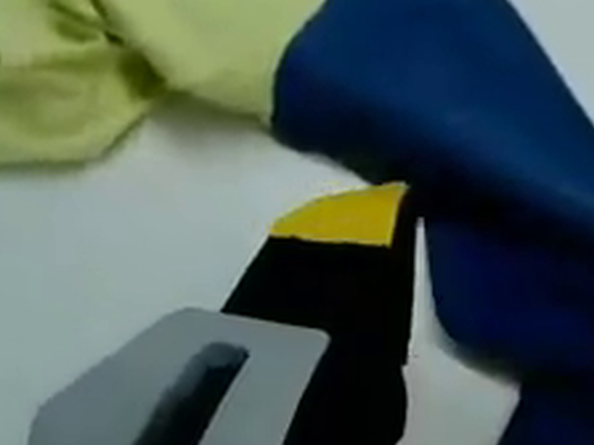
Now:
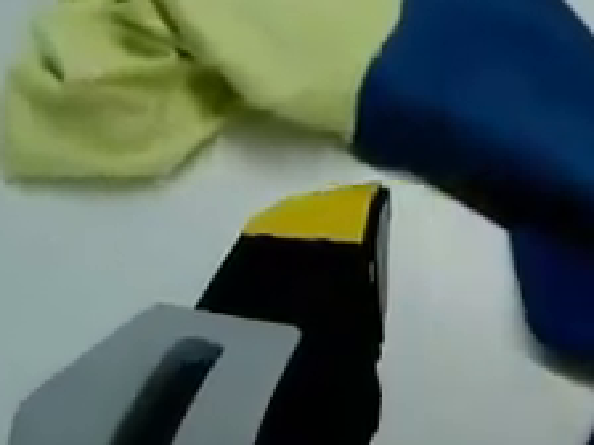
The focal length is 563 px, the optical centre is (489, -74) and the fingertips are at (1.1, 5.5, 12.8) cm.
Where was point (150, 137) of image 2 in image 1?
[82, 120]
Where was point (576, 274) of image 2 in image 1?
[503, 269]
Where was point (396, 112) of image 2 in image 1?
[315, 95]
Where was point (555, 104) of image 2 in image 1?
[484, 92]
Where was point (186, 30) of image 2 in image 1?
[115, 14]
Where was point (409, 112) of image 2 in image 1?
[330, 95]
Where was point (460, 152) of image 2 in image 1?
[381, 138]
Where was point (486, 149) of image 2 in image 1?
[411, 136]
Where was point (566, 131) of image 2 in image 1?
[495, 119]
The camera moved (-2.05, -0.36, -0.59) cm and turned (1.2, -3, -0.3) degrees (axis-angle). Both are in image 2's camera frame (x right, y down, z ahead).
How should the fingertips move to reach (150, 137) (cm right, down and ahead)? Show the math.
Match in image 1: (82, 120)
Lens distortion: too large to triangulate
Depth: about 20.3 cm
Right of the camera: about -14.9 cm
Down from the camera: about 9.3 cm
From the fingertips = (right, down, depth) - fingertips = (-14.9, 9.3, 20.3) - (1.1, 5.5, 12.8) = (-16.0, 3.8, 7.5) cm
Between the fingers? no
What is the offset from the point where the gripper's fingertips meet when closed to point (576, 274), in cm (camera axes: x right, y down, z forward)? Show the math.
Match in image 1: (503, 269)
Lens distortion: too large to triangulate
Depth: about 15.8 cm
Right of the camera: about 2.9 cm
Down from the camera: about 11.4 cm
From the fingertips = (right, down, depth) - fingertips = (2.9, 11.4, 15.8) - (1.1, 5.5, 12.8) = (1.8, 5.9, 3.0) cm
Between the fingers? no
